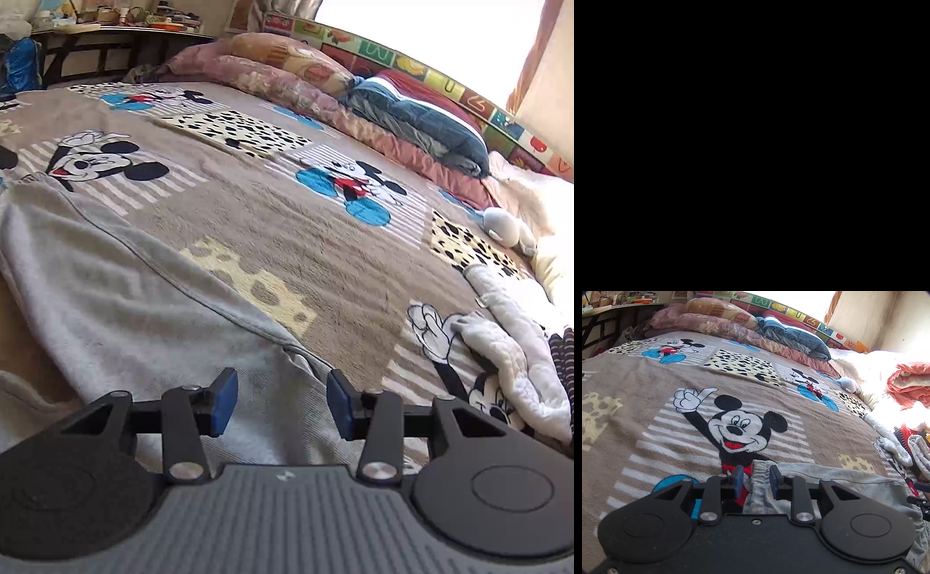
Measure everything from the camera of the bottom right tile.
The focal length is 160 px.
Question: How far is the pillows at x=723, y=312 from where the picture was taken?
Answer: 90.7 cm

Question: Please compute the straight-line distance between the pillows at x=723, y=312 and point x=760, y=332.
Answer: 31.5 cm

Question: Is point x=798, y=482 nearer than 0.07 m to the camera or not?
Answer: No

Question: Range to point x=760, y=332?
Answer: 97.2 cm

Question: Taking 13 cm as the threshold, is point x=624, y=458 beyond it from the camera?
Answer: Yes

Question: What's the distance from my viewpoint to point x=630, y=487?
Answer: 14.1 cm

